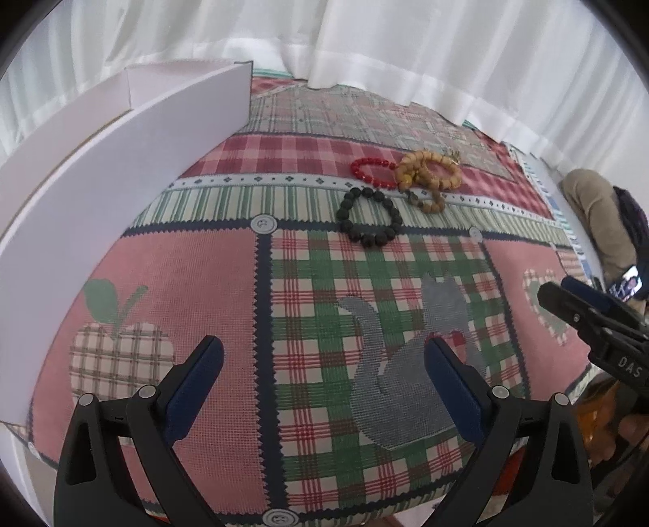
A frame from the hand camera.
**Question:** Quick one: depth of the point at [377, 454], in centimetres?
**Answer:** 13.0

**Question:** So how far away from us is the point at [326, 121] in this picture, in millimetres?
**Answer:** 339

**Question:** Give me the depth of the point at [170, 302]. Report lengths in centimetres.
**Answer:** 16.3

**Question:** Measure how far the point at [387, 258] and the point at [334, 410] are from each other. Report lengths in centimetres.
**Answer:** 13.7

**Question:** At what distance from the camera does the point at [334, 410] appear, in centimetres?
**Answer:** 14.4

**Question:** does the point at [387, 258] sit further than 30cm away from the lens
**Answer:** No

